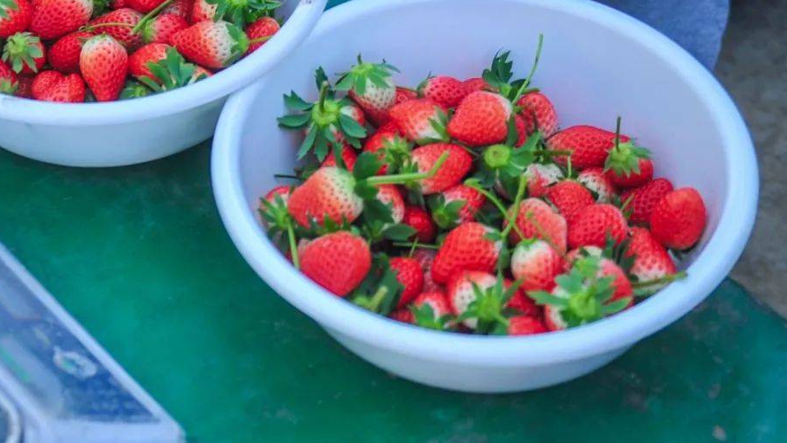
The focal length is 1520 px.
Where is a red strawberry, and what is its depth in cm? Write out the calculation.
Position in the image: (583, 146)
Endpoints: (548, 144), (627, 139)
Size in the image = √((627 − 548)² + (144 − 139)²) = 79 px
Physical size ≈ 5.0 cm
Depth = focal length × physical size ÷ size in the image = 1520 × 5.0 ÷ 79 = 96.2 cm
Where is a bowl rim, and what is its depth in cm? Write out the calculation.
Position in the image: (496, 345)
Endpoints: (218, 210), (754, 198)
Size in the image = √((754 − 218)² + (210 − 198)²) = 536 px
Physical size ≈ 29.5 cm
Depth = focal length × physical size ÷ size in the image = 1520 × 29.5 ÷ 536 = 83.7 cm
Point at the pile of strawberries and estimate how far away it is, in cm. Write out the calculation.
Position in the image: (472, 204)
Endpoints: (296, 170), (693, 244)
Size in the image = √((693 − 296)² + (244 − 170)²) = 404 px
Physical size ≈ 23.6 cm
Depth = focal length × physical size ÷ size in the image = 1520 × 23.6 ÷ 404 = 88.8 cm
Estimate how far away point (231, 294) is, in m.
0.94
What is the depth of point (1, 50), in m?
0.99
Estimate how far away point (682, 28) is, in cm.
121.2
